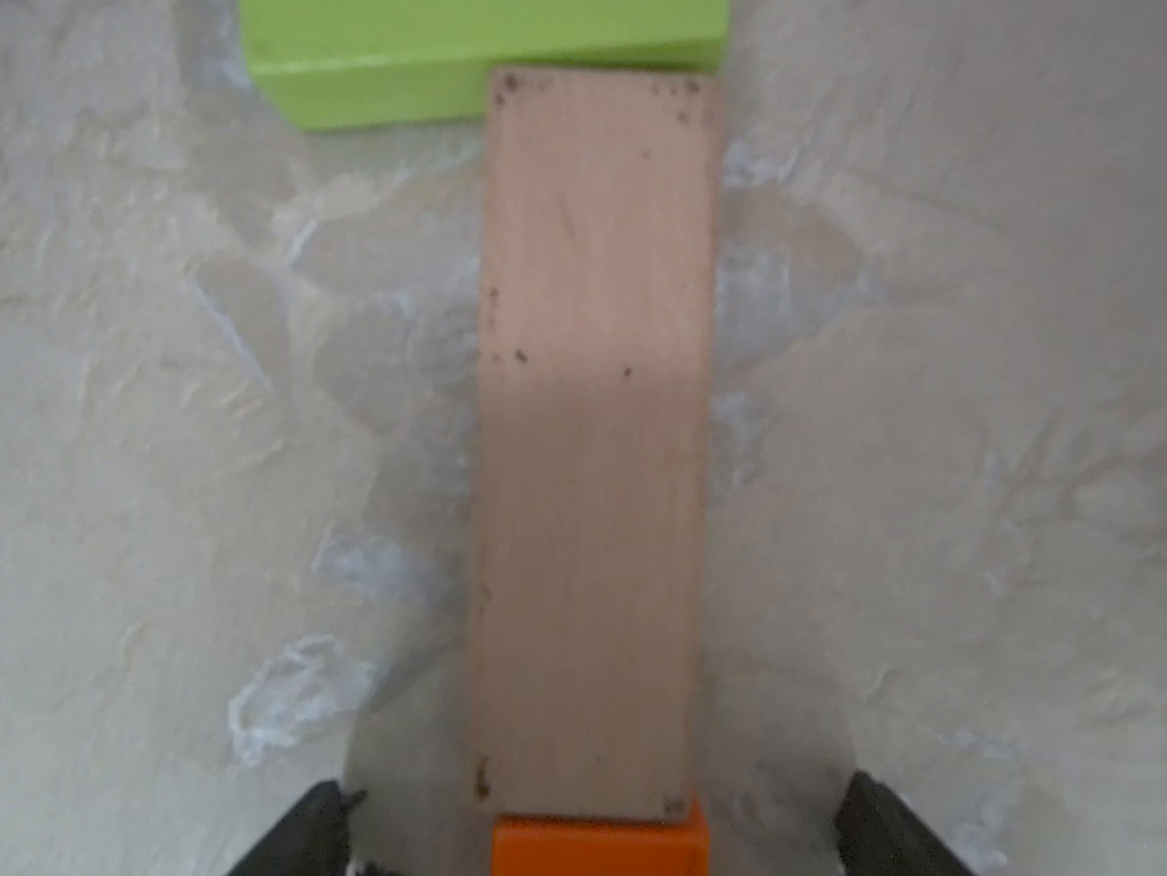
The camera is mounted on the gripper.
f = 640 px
The pale tan wooden block at column 604, row 143 less wide than 0.06 m?
Yes

How far into the scene is the pale tan wooden block at column 604, row 143, counting from the camera? No need to be exact.
~0.08 m

